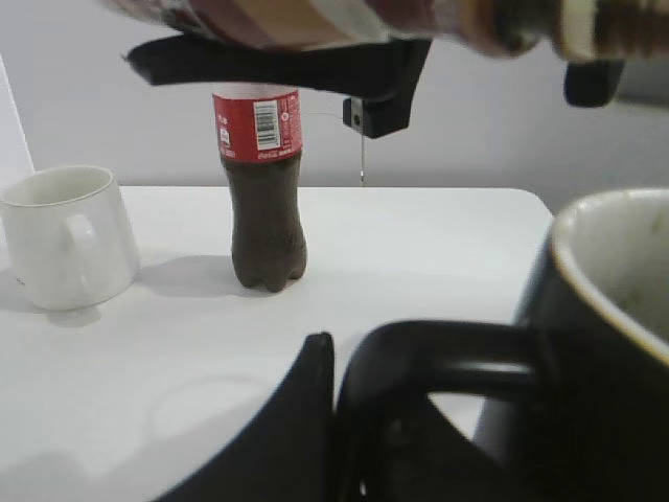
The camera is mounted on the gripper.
Judging by eye, the black cup at (617, 345) is 0.062m from the camera.
The segment joining the black cup at (617, 345) and the surface at (633, 139) has a length of 0.637m.
The distance from the camera to the surface at (223, 213) is 0.545m.
Looking through the camera, the surface at (623, 461) is about 0.063m away.
From the lens, the surface at (499, 205) is about 0.554m away.
Measured point to point, the surface at (623, 461) and the surface at (154, 281) are 0.409m apart.
